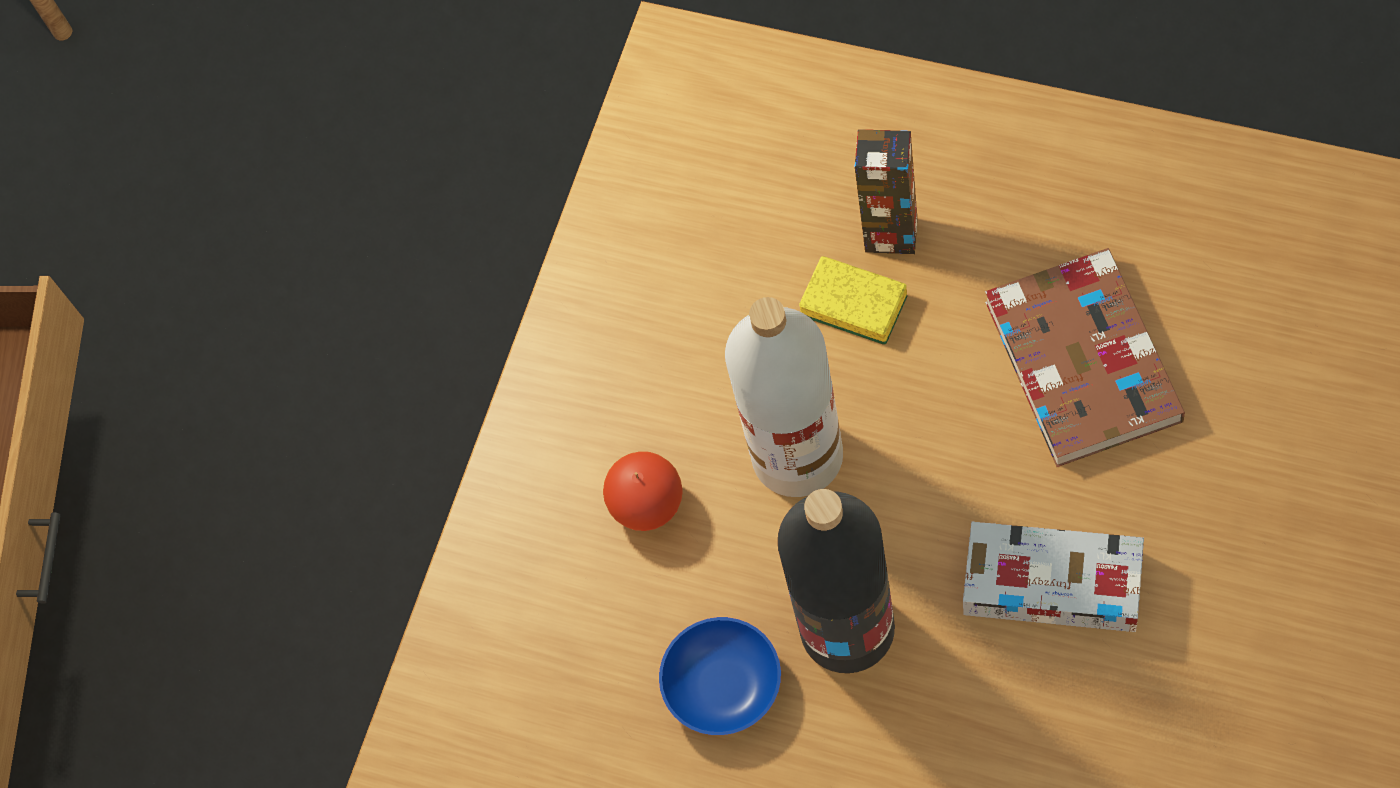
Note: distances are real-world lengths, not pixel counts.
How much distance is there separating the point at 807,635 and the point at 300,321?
4.187 ft

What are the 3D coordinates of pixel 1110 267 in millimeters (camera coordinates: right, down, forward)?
(394, -122, 2332)

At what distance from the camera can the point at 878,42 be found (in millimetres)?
3301

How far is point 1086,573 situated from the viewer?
2.194 metres

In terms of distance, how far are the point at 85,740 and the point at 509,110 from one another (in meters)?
1.009

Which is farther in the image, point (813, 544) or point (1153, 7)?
point (1153, 7)

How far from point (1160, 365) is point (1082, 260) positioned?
0.434 ft

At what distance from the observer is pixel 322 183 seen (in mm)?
3315

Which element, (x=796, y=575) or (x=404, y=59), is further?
(x=404, y=59)

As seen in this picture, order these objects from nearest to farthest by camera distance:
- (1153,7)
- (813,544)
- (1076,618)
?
(813,544) → (1076,618) → (1153,7)

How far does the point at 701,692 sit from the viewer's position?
7.316 feet

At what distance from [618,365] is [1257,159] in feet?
2.166

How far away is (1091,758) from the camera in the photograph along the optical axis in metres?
2.166

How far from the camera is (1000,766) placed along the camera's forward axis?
2173mm

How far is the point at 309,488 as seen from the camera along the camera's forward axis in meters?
3.132

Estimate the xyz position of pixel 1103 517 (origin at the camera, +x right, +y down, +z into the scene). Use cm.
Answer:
(37.5, 11.5, 225.6)

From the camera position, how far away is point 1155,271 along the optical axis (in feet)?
7.715
